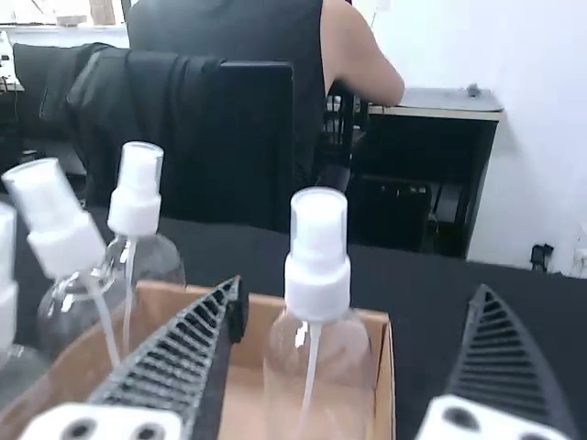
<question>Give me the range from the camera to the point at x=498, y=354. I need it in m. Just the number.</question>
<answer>0.09</answer>
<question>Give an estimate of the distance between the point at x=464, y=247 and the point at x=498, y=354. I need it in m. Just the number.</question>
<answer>1.69</answer>
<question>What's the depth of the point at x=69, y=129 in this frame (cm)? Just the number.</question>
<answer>64</answer>
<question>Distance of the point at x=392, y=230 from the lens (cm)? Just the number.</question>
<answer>167</answer>
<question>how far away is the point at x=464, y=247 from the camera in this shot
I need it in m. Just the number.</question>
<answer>1.65</answer>
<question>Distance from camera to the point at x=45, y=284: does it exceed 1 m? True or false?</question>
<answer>False</answer>
